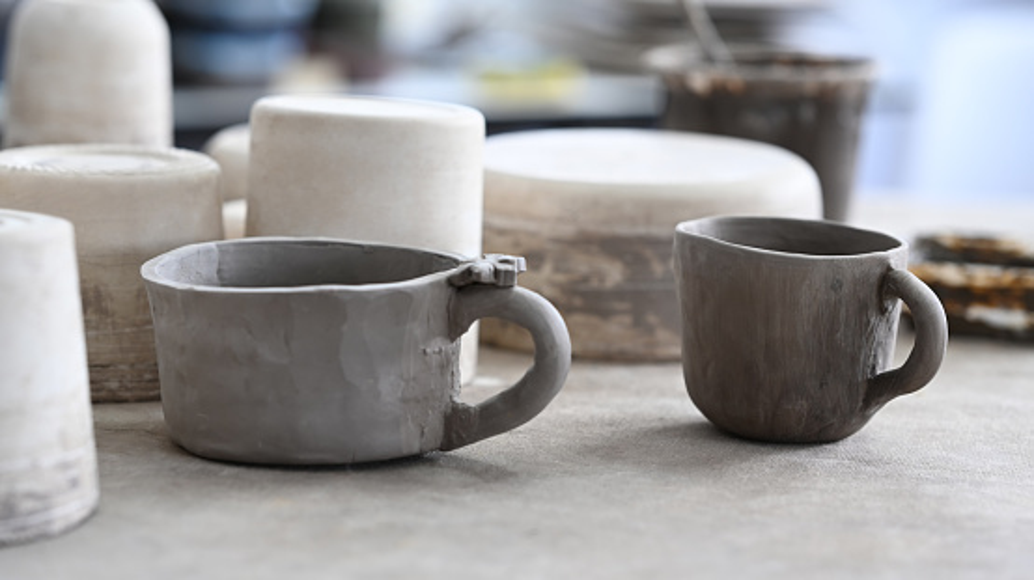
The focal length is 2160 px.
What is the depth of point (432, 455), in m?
0.847
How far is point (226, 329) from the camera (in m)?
0.805
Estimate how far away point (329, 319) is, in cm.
80.1
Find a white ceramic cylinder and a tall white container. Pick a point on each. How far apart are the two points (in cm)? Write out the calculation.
White ceramic cylinder: at (622, 222), depth ≈ 101.1 cm
Tall white container: at (370, 174), depth ≈ 90.9 cm
Gap across the image ≈ 11.2 cm
Depth gap = 101.1 - 90.9 = 10.2 cm
Distance = sqrt(gap across the image^2 + depth gap^2) = sqrt(11.2^2 + 10.2^2) = 15.1 cm
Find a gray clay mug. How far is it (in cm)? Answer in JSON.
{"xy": [336, 349], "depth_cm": 80.5}
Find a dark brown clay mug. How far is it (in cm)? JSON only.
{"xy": [797, 325], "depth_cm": 85.0}
